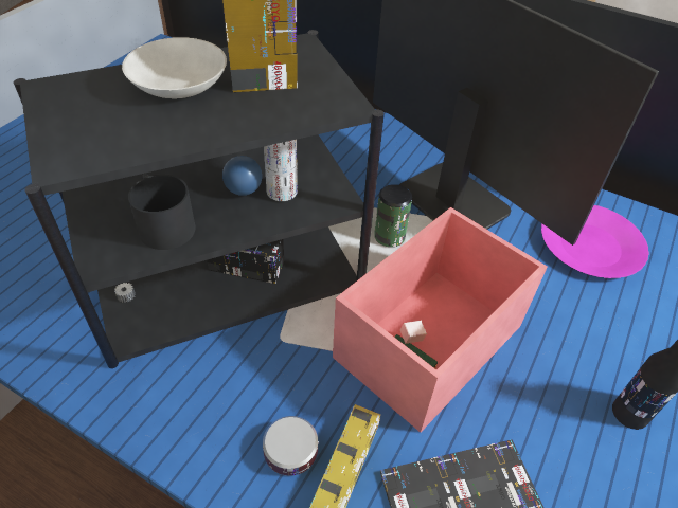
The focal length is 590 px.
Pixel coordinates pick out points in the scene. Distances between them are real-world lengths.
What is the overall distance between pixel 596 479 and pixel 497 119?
648mm

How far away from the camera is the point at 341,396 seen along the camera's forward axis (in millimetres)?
988

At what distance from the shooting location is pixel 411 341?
1021 millimetres

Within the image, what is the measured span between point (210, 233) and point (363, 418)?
38.3 cm

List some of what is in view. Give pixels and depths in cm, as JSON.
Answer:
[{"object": "block", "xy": [413, 331], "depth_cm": 101.1}, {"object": "ball", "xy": [242, 175], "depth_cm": 96.1}, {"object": "can", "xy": [392, 215], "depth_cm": 115.3}]

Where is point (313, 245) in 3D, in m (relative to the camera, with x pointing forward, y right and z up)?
(1.202, -0.053, 0.018)

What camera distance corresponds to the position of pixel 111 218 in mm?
959

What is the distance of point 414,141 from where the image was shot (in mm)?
1480

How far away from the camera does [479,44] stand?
106.9 centimetres

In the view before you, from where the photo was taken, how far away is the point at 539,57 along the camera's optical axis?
97.9cm

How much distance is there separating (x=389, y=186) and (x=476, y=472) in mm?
554

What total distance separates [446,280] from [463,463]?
1.226 feet

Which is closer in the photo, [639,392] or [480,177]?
[639,392]

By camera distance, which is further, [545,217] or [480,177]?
[480,177]

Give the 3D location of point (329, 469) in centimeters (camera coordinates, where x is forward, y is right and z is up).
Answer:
(86.4, -1.3, -31.8)

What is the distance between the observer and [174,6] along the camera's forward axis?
1.81 meters

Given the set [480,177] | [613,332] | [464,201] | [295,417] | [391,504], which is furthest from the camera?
[464,201]

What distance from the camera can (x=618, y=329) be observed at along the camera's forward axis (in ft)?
3.62
